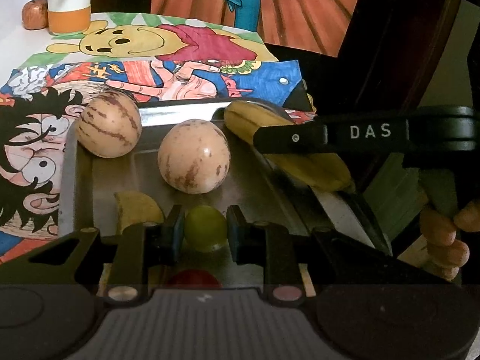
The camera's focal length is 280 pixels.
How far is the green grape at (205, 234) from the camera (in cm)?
15.5
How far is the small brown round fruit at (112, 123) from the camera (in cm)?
20.2
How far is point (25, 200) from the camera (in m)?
0.168
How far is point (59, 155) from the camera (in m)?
0.207
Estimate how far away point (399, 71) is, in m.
0.662
